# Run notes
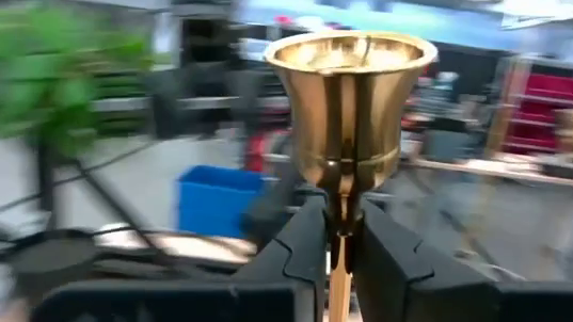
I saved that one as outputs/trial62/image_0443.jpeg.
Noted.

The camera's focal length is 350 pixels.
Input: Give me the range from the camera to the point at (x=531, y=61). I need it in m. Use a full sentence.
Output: The distance from the camera to the point at (x=531, y=61) is 4.22 m.
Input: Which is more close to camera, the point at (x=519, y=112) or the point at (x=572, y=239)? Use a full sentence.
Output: Between the point at (x=572, y=239) and the point at (x=519, y=112), the nearer to the camera turns out to be the point at (x=572, y=239).
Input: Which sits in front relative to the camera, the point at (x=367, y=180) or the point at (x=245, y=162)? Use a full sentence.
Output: Of the two, the point at (x=367, y=180) and the point at (x=245, y=162), the one nearest the camera is the point at (x=367, y=180).
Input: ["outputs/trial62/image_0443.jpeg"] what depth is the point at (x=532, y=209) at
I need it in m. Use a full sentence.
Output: The range from the camera to the point at (x=532, y=209) is 3.61 m.
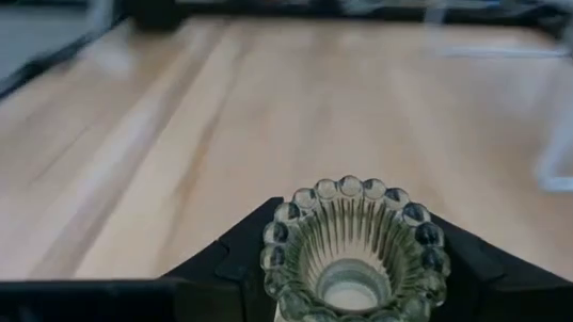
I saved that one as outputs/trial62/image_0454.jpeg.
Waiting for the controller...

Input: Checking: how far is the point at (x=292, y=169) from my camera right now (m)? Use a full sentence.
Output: From where the picture was taken, the point at (x=292, y=169) is about 0.29 m away.
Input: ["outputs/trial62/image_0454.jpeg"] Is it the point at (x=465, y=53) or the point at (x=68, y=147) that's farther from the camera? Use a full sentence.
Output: Of the pair the point at (x=465, y=53) and the point at (x=68, y=147), the one farther out is the point at (x=465, y=53).
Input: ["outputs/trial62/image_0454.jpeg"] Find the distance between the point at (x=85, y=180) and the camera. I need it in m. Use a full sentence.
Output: The depth of the point at (x=85, y=180) is 0.28 m.
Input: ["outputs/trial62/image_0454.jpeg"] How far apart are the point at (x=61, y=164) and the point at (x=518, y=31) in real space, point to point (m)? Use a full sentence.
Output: The segment joining the point at (x=61, y=164) and the point at (x=518, y=31) has a length of 0.74 m.
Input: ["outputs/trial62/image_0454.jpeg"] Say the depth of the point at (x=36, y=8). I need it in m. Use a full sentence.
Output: Along the camera's viewing axis, the point at (x=36, y=8) is 0.67 m out.
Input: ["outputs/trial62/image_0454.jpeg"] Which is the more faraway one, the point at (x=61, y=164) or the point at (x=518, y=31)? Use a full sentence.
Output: Of the point at (x=61, y=164) and the point at (x=518, y=31), the one sitting further away is the point at (x=518, y=31).
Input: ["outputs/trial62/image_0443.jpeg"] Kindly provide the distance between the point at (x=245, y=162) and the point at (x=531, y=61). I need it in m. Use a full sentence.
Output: The point at (x=245, y=162) and the point at (x=531, y=61) are 3.92 m apart.
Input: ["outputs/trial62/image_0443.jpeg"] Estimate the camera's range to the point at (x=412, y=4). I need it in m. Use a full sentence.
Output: The distance between the lens and the point at (x=412, y=4) is 4.32 m.
